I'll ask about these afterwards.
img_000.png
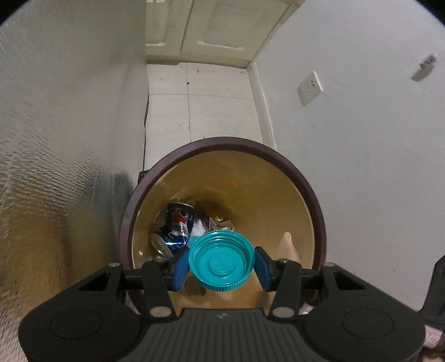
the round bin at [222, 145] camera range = 8.6in
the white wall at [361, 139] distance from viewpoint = 16.4in
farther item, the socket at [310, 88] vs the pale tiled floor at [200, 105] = the pale tiled floor
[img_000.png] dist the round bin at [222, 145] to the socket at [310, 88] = 21.2in
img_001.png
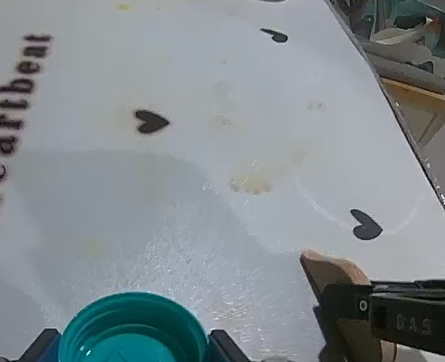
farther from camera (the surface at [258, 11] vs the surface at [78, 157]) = the surface at [258, 11]
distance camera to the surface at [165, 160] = 12.8in
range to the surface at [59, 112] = 13.1in
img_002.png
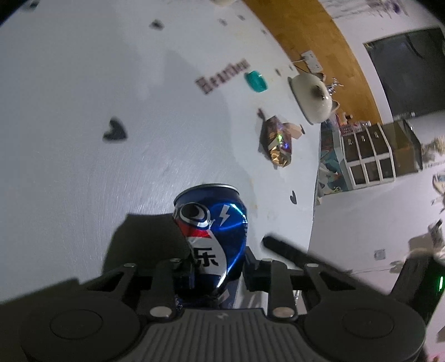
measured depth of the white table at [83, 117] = 5.7in
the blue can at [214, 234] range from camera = 4.5in
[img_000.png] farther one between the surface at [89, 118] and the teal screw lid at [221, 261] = the surface at [89, 118]
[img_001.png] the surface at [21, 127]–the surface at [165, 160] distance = 4.1in
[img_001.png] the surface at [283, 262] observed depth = 11.5in
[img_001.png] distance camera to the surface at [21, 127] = 12.2in
